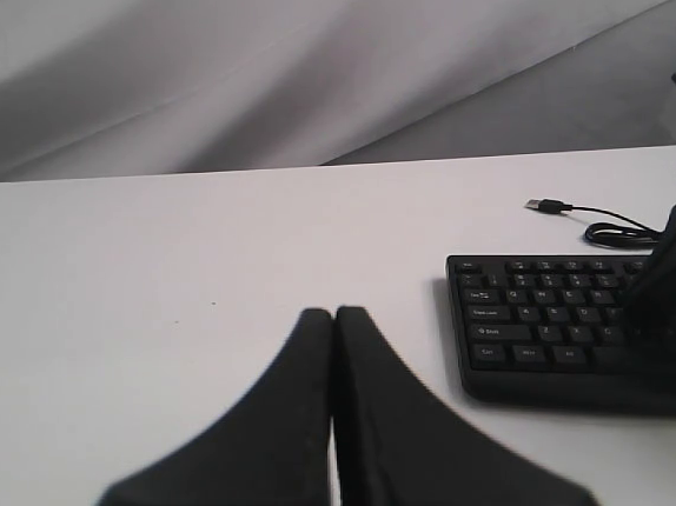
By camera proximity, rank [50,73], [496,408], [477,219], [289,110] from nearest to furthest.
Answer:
[496,408] < [477,219] < [50,73] < [289,110]

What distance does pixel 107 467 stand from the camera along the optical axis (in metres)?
0.343

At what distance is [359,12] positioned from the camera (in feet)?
2.391

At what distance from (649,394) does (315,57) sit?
57.7 centimetres

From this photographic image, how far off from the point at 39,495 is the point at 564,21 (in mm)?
792

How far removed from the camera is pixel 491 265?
16.92 inches

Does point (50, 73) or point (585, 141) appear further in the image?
point (585, 141)

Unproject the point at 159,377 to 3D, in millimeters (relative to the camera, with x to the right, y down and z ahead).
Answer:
(-121, 84, 398)

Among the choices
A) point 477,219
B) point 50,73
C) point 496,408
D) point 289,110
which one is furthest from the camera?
point 289,110

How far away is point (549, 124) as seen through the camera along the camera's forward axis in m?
0.847

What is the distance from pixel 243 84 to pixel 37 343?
45.2 cm

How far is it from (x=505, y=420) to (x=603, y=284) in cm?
12.6

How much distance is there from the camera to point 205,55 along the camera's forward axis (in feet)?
2.382

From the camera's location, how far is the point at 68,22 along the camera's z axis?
2.175 ft

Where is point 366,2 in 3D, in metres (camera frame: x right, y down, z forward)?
(0.037, -0.317, 0.721)

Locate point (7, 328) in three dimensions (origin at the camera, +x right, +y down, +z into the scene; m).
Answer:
(-0.250, 0.057, 0.443)

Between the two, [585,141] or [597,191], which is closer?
[597,191]

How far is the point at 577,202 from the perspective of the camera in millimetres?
551

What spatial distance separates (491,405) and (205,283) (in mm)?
242

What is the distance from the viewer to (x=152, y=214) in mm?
567

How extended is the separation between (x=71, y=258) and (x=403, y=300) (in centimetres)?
29.6

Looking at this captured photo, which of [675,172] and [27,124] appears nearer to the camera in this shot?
[675,172]

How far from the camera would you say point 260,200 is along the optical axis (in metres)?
0.580
